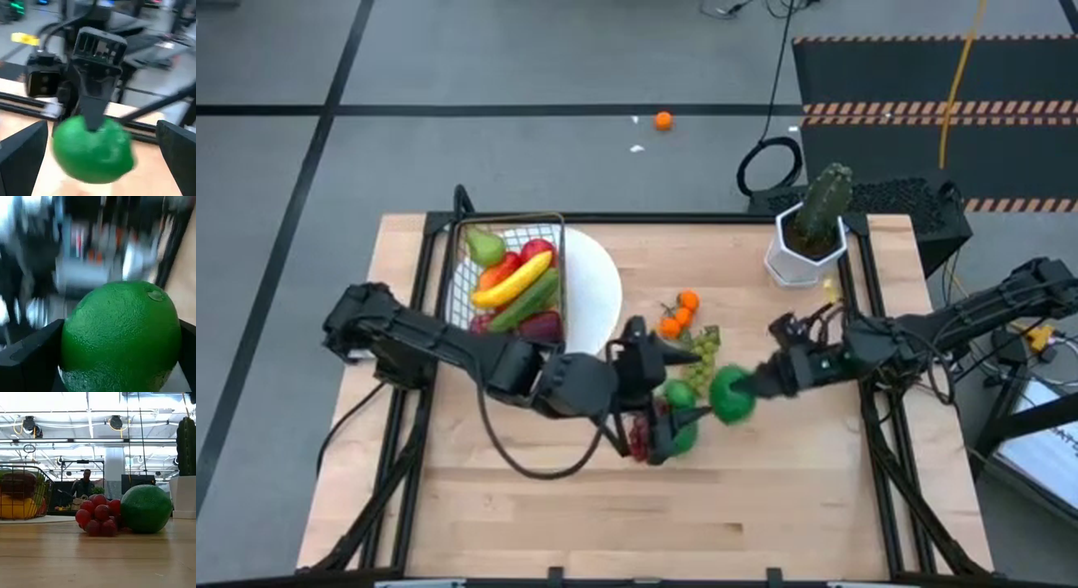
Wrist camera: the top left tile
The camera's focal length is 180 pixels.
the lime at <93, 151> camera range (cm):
15
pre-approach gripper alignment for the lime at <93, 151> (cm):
0 left, 4 down
